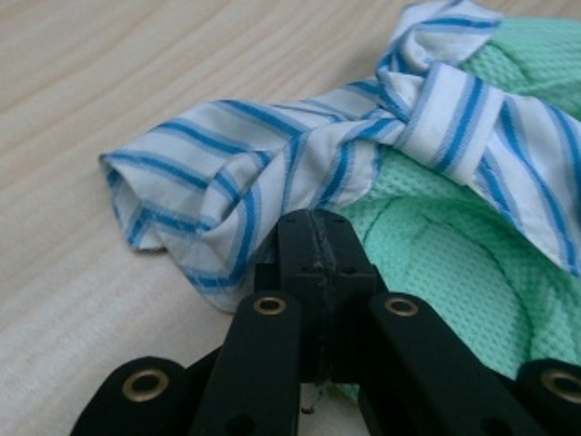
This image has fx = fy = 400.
Can you tell how far the mint-green garment at pixel [471, 273] is from the camera? A rough figure will do. Say it as you would aloud.
Answer:
One hundred twenty-two millimetres
Between the spot at pixel [525, 109] and the blue-striped white cloth at pixel [400, 137], what's the distance? A rough figure will do. Say it as you would aloud.
Answer:
Thirty-six millimetres
How far off is the spot at pixel [273, 302] from whoever took this picture? A rough figure will do. Say it as you would aloud.
Answer:
Seventy-two millimetres
Depth estimate for the spot at pixel [362, 349], please. A rough figure will do. Say it as you would aloud.
Answer:
Seventy-six millimetres
Is it more than 80 millimetres from the camera to the blue-striped white cloth at pixel [400, 137]? Yes or no?
Answer:
Yes
The spot at pixel [273, 302] to the mint-green garment at pixel [471, 273], how far? A rough figure will do. Say it as you would aloud.
Answer:
Seventy-seven millimetres
